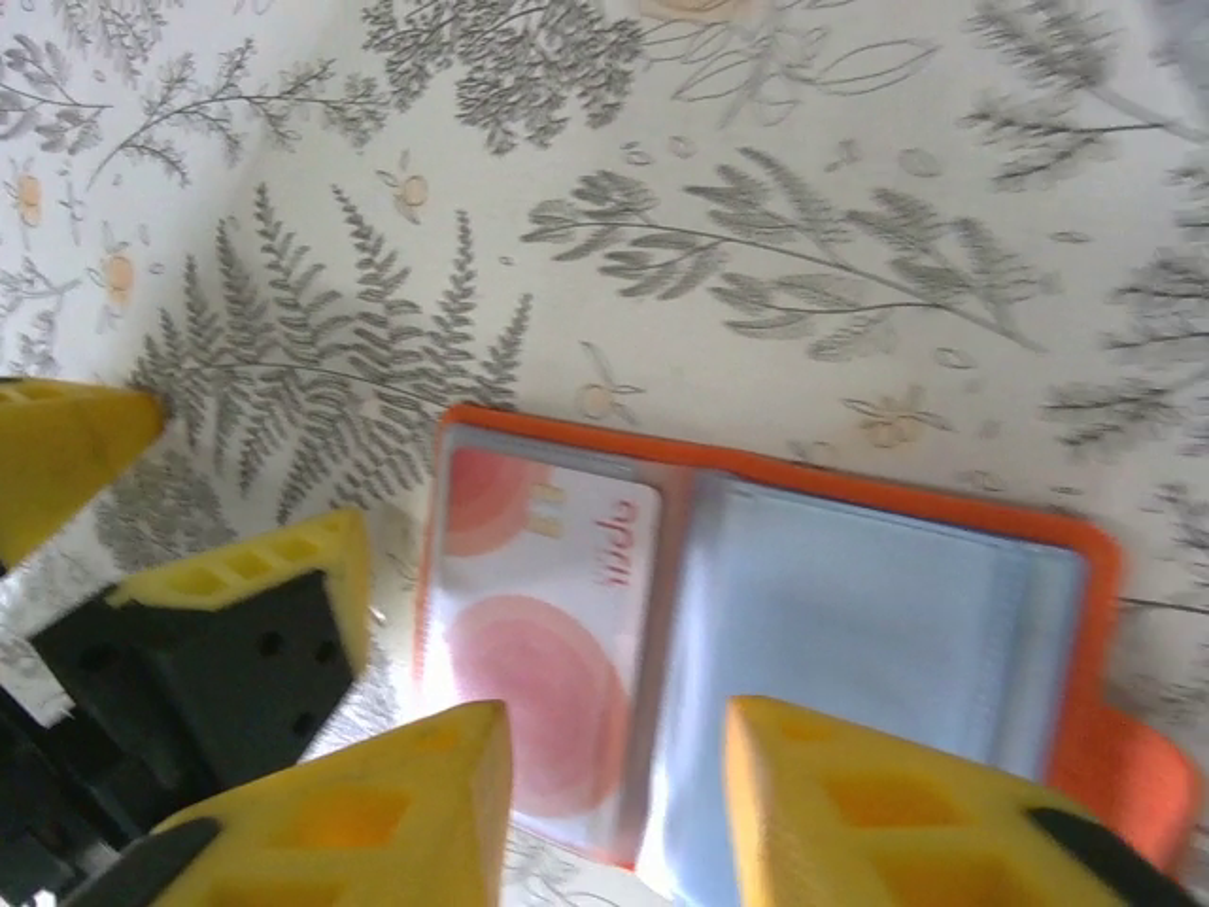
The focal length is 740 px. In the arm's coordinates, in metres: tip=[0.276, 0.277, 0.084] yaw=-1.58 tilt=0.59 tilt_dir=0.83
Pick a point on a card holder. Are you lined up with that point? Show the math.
Card holder: pixel (800, 575)
Spot straight below the gripper: (753, 613)
Error right in the picture ≈ 0.010 m
Error up in the picture ≈ 0.008 m
Picture right, in the arm's axes = (cos(yaw), sin(yaw)) = (cos(-1.58), sin(-1.58)) = (-0.009, -1.000)
Picture up, in the arm's axes = (-sin(yaw), cos(yaw)) = (1.000, -0.009)
Move = error right * picture right + error up * picture up = 0.010 * (-0.009, -1.000) + 0.008 * (1.000, -0.009) = (0.008, -0.010) m
Goal = tip + move = (0.276, 0.277) + (0.008, -0.010) = (0.284, 0.267) m
Distance to move = sqrt(0.008^2 + (-0.010)^2) = 0.013 m
Lined up (within 0.02 m)? 0.013 < 0.02, so yes
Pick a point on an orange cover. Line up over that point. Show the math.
Orange cover: pixel (1119, 766)
Spot straight below the gripper: (753, 613)
Error right in the picture ≈ 0.064 m
Error up in the picture ≈ -0.024 m
Picture right, in the arm's axes = (cos(yaw), sin(yaw)) = (cos(-1.58), sin(-1.58)) = (-0.009, -1.000)
Picture up, in the arm's axes = (-sin(yaw), cos(yaw)) = (1.000, -0.009)
Move = error right * picture right + error up * picture up = 0.064 * (-0.009, -1.000) + (-0.024) * (1.000, -0.009) = (-0.025, -0.064) m
Goal = tip + move = (0.276, 0.277) + (-0.025, -0.064) = (0.251, 0.213) m
Distance to move = sqrt((-0.025)^2 + (-0.064)^2) = 0.069 m
Lined up before moving (within 0.02 m)? 0.069 >= 0.02, so no
